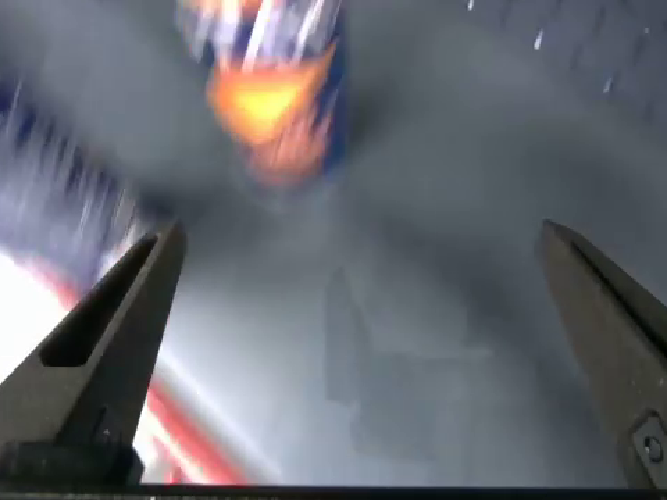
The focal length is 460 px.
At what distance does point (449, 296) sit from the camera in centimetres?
22.9

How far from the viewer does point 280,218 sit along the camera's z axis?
241mm

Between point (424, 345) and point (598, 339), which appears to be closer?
point (598, 339)

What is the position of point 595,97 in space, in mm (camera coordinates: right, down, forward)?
(153, -89, 270)

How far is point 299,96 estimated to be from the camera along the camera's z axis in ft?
0.559

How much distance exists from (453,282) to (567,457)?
92mm

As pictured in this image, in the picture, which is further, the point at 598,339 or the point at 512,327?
the point at 512,327

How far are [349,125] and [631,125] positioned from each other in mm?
162

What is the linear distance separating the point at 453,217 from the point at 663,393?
0.564 feet

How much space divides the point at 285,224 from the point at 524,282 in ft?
0.412

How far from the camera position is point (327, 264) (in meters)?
0.233

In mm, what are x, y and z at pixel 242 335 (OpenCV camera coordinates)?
(-44, 42, 220)

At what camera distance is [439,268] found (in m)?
0.233

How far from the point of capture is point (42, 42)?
0.279 metres

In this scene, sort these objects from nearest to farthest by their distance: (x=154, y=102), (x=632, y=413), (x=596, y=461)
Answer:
1. (x=632, y=413)
2. (x=596, y=461)
3. (x=154, y=102)

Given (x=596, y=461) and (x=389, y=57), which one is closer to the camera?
(x=596, y=461)

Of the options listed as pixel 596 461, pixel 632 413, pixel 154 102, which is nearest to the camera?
pixel 632 413

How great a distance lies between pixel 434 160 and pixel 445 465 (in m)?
0.154

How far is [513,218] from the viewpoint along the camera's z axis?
244 millimetres

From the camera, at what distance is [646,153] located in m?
0.259

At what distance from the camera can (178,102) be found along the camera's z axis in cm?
26.5

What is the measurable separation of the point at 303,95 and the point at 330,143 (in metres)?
0.058

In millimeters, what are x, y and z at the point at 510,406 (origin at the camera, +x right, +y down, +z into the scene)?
(82, 72, 213)
